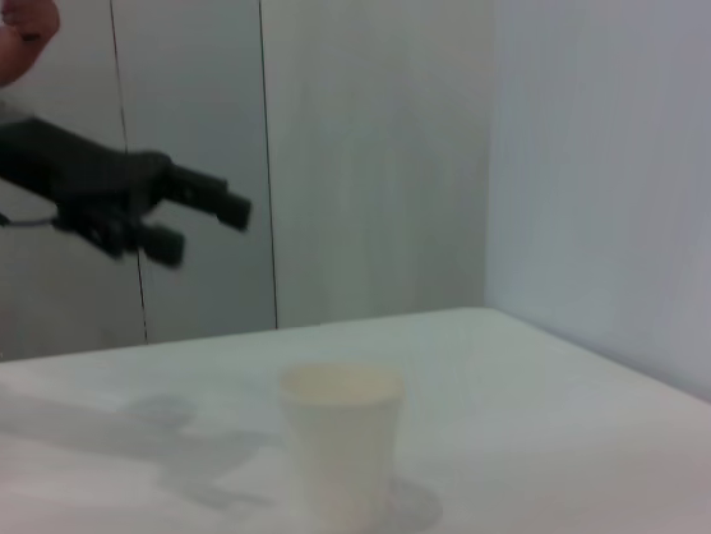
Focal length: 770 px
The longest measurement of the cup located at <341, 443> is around 0.096 m.
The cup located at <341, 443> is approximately 0.058 m in width.
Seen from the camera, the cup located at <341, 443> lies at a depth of 0.405 m.
